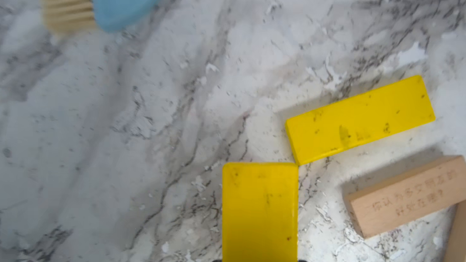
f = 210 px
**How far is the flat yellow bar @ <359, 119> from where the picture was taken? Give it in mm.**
around 137 mm

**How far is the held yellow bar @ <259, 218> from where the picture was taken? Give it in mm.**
around 75 mm

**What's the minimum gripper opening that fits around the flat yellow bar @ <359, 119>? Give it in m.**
around 0.029 m

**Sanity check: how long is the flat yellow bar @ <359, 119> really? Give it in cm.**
around 9.2 cm

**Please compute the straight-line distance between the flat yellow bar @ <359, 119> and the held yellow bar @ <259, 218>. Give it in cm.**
around 9.9 cm

